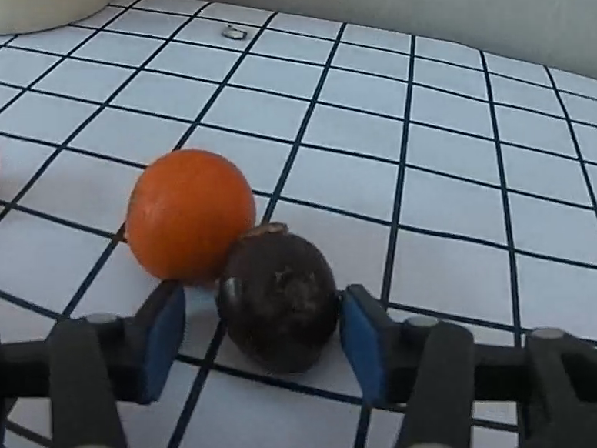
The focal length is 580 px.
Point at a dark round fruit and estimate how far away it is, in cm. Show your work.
Pixel: (278, 305)
Edge pixels: (243, 352), (312, 244)
Size in pixels = √((312 − 243)² + (352 − 244)²) = 128 px
True size ≈ 3.2 cm
Depth = focal length × true size ÷ size in pixels = 580 × 3.2 ÷ 128 = 14.5 cm
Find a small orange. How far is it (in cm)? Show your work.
Pixel: (189, 208)
Edge pixels: (147, 270), (226, 159)
Size in pixels = √((226 − 147)² + (270 − 159)²) = 136 px
True size ≈ 4.1 cm
Depth = focal length × true size ÷ size in pixels = 580 × 4.1 ÷ 136 = 17.5 cm
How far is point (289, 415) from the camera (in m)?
0.150
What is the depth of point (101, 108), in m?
0.273
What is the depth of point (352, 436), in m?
0.145
